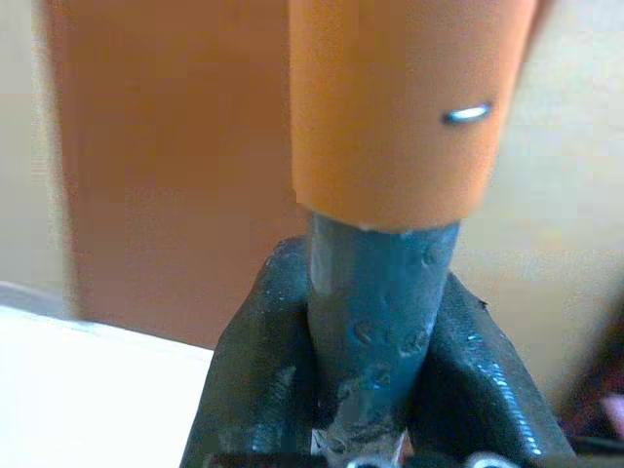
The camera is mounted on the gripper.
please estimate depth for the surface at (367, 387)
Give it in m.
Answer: The camera is 0.063 m from the surface at (367, 387).
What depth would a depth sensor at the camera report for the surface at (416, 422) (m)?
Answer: The camera is 0.069 m from the surface at (416, 422).
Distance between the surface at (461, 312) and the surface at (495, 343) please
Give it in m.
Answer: 0.007 m
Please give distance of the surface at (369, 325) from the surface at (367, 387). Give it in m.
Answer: Around 0.013 m.
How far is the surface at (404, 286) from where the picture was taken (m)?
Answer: It's about 0.056 m away.
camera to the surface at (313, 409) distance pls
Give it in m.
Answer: Somewhere near 0.069 m.
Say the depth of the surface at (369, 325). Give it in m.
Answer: 0.056 m.
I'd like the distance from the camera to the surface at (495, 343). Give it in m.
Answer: That's 0.061 m.
